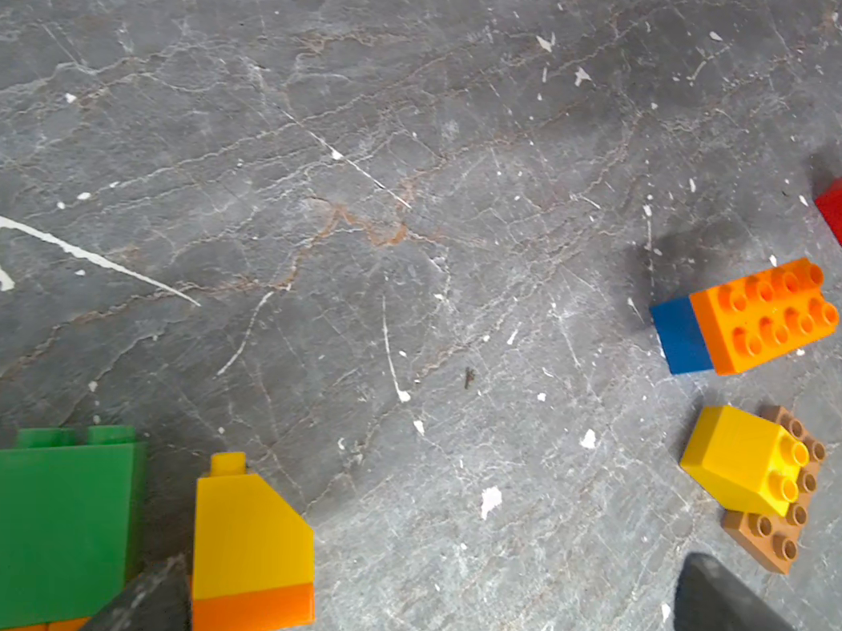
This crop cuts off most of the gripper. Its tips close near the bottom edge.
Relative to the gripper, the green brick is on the left.
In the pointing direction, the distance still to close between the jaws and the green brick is 3 cm.
